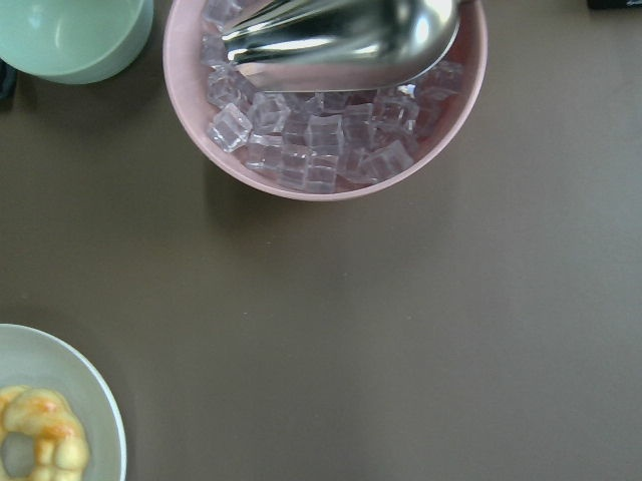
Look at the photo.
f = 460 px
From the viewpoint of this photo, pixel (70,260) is 15.2 inches away.
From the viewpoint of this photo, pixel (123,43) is 14.5 inches away.
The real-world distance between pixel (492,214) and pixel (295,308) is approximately 6.8 inches.
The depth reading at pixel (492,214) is 14.4 inches.
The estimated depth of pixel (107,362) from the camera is 14.7 inches.
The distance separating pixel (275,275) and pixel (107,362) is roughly 6.0 inches.
